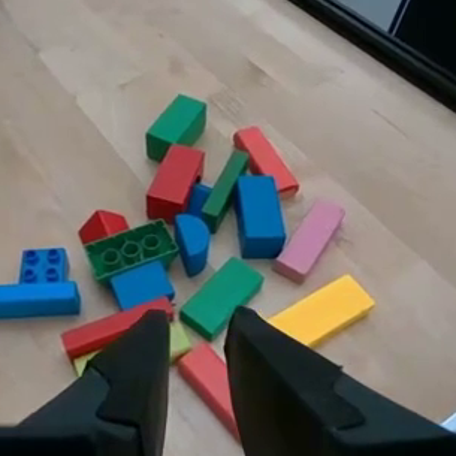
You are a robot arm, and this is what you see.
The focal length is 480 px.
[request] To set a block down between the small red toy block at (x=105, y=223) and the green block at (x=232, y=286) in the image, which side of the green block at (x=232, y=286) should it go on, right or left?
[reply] Left.
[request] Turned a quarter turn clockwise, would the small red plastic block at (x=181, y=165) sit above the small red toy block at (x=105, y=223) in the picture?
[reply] No.
